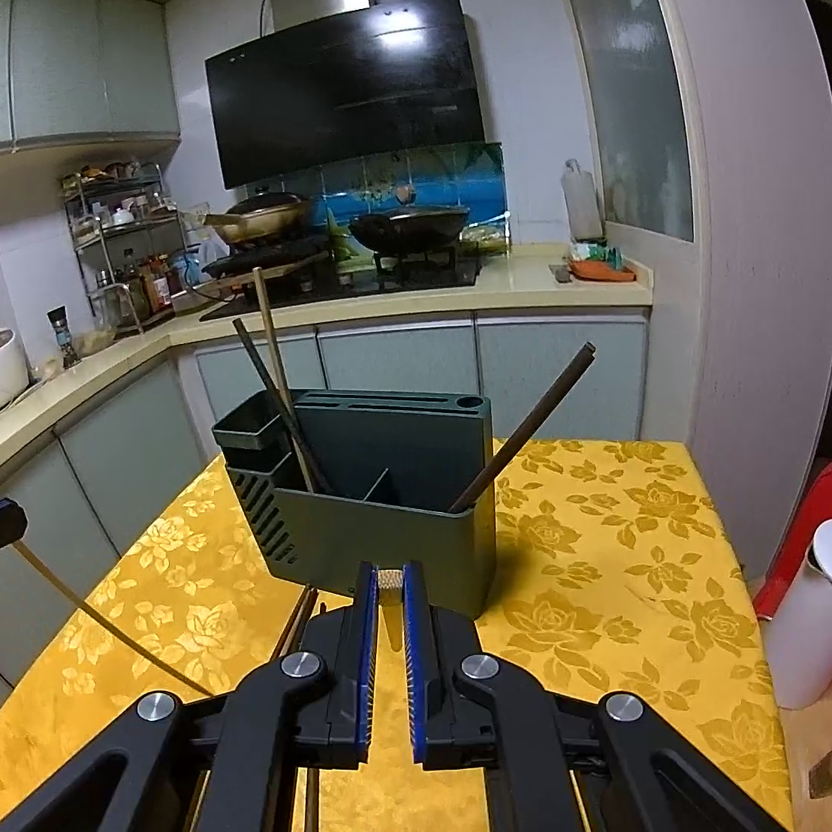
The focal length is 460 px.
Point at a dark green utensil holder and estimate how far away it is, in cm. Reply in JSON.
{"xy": [396, 457], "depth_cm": 34.5}
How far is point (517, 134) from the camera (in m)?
1.118
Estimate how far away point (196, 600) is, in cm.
41.8
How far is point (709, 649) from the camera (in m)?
0.274
